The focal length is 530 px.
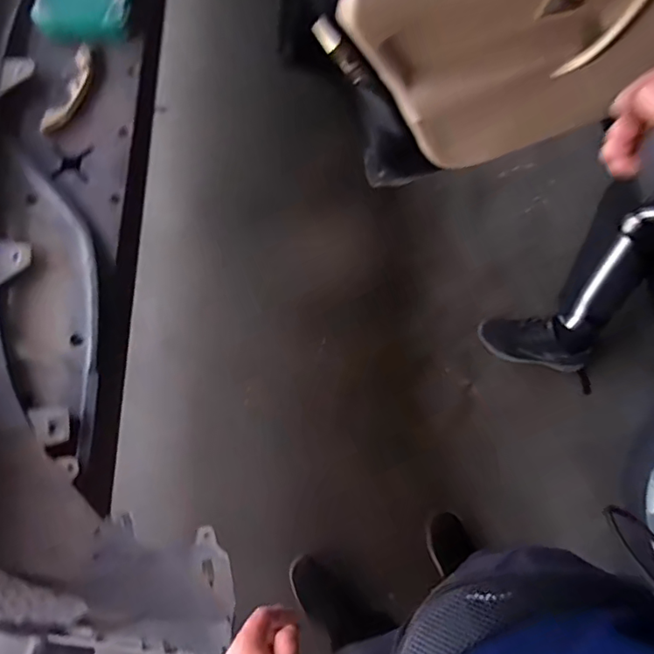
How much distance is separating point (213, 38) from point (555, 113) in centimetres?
98.4

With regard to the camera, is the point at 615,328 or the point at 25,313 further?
the point at 615,328

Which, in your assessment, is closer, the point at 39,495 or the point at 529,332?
the point at 39,495

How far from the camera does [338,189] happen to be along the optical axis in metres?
1.59

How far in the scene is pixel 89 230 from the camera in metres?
0.97

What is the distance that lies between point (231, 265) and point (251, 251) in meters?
0.08

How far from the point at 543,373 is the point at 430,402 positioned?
1.015ft

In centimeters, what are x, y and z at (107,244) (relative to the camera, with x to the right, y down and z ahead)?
(-41.0, -15.4, 96.5)

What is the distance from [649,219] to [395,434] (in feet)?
2.63

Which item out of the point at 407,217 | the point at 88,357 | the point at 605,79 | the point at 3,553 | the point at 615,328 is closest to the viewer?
the point at 3,553

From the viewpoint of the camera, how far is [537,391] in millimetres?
1465

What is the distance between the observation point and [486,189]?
1.69 metres

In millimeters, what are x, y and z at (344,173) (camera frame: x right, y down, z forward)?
(48, -454, 1585)

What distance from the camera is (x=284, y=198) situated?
1608 mm

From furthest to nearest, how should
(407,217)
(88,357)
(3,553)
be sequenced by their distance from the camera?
(407,217) → (88,357) → (3,553)

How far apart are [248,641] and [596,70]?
1.13 m

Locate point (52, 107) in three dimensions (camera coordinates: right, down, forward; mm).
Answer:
(-566, -452, 1065)

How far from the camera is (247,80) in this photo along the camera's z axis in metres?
1.58

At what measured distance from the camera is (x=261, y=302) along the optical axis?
1551 mm

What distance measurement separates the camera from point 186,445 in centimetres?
139.1

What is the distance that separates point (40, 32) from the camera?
3.661ft

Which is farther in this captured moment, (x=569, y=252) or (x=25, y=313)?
(x=569, y=252)

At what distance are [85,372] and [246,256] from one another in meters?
0.78
